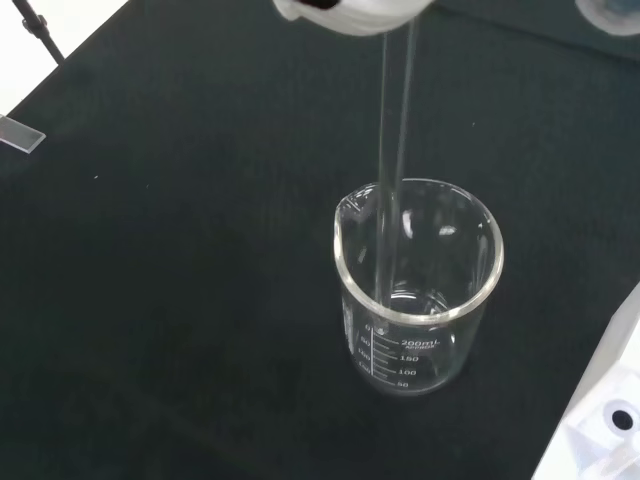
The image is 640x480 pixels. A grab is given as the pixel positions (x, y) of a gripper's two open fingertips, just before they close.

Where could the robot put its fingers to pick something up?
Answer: [[313, 258], [515, 284]]

